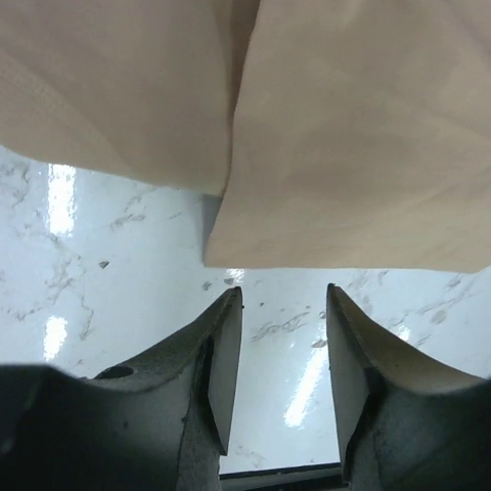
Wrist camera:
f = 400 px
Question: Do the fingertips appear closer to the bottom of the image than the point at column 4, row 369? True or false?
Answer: False

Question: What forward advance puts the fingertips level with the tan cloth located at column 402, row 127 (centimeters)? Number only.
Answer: 8.3

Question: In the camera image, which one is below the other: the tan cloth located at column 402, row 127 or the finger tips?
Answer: The finger tips

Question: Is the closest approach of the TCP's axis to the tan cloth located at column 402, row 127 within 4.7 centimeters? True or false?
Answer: False

